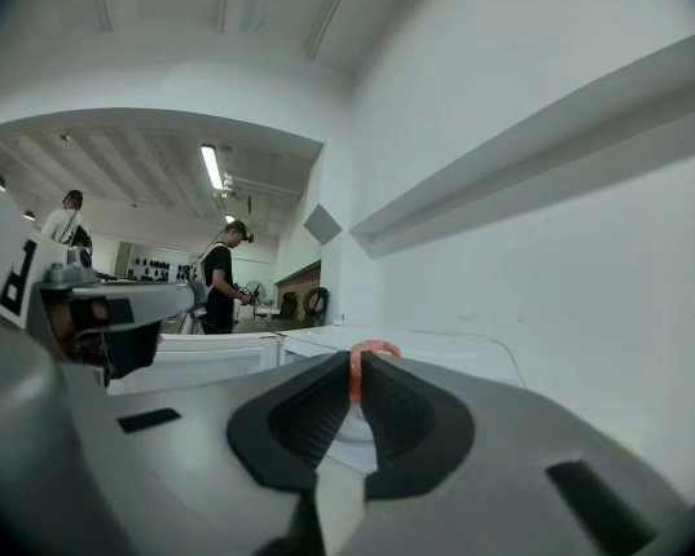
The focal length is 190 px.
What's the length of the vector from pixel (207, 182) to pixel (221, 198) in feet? 2.3
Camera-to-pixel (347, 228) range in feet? 3.5
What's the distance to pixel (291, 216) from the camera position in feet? 12.5
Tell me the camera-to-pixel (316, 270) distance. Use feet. 7.4
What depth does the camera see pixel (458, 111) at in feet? 1.3
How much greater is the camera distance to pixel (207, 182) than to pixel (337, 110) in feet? 7.2
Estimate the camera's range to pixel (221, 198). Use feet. 10.8
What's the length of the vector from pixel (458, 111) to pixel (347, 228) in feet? 2.5
